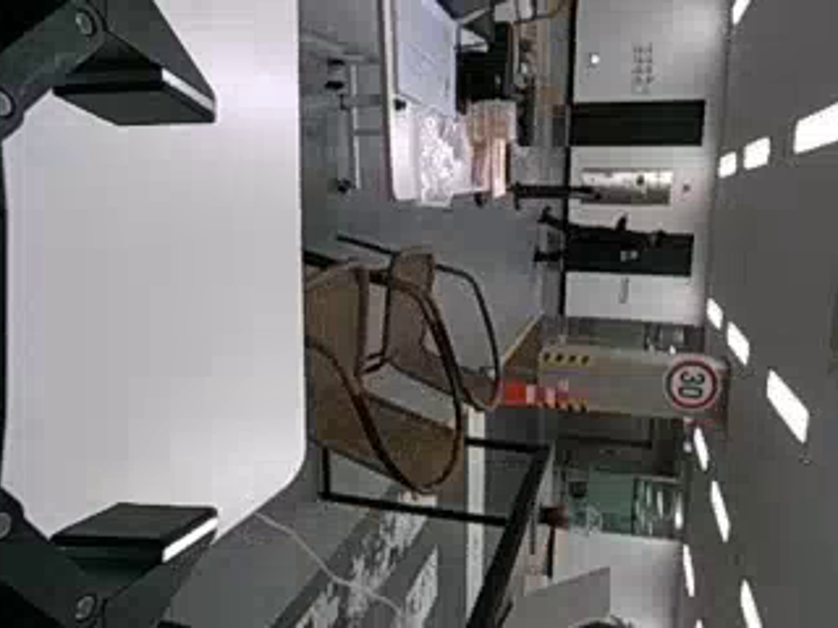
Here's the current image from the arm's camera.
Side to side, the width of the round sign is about 42 cm.
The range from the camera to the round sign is 470 cm.
